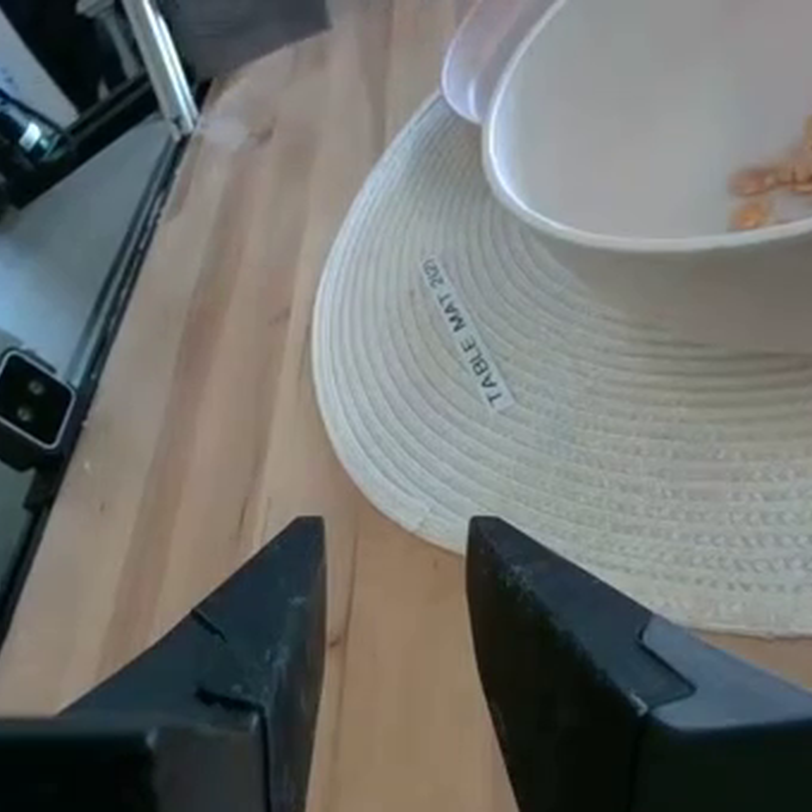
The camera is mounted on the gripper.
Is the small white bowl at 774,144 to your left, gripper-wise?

Nope

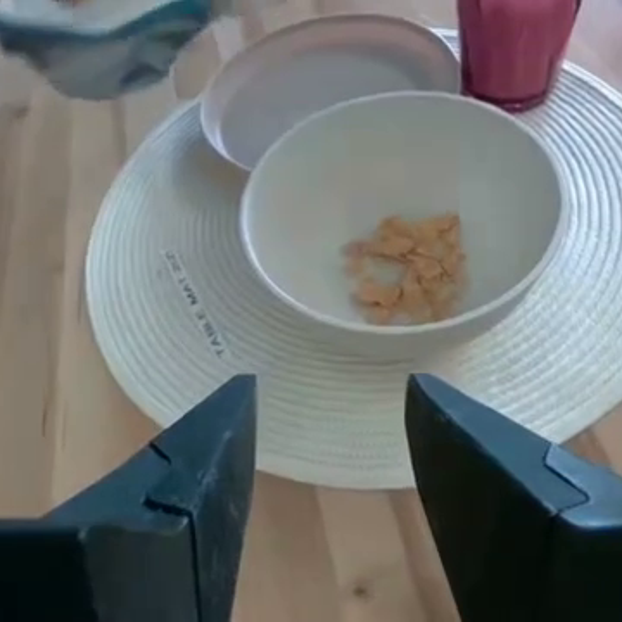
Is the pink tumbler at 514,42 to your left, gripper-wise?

Nope

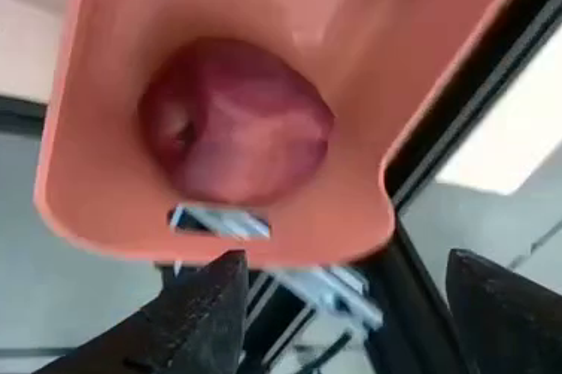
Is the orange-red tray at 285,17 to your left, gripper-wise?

Yep

